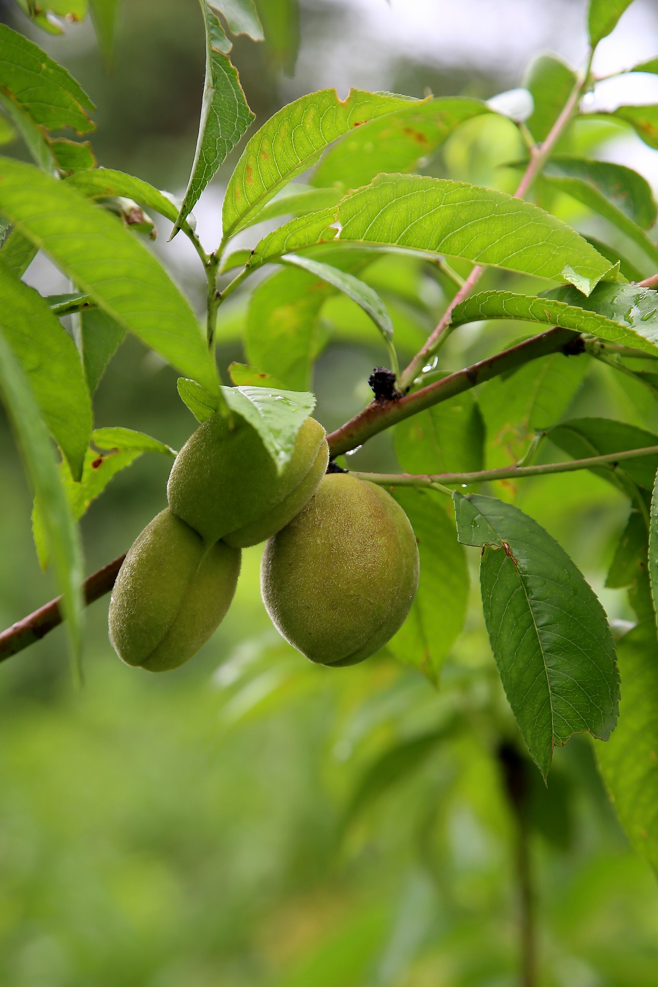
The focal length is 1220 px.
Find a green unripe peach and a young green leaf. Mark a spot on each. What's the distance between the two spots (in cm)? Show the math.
Green unripe peach: pixel (342, 571), depth ≈ 31.6 cm
Young green leaf: pixel (449, 228), depth ≈ 30.8 cm
Difference across the image ≈ 9.1 cm
Depth difference = 31.6 − 30.8 = 0.8 cm
Total distance = √(difference across the image² + depth difference²) = √(9.1² + 0.8²) = 9.1 cm
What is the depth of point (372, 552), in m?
0.32
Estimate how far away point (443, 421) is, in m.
0.39
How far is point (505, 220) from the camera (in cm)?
30.4
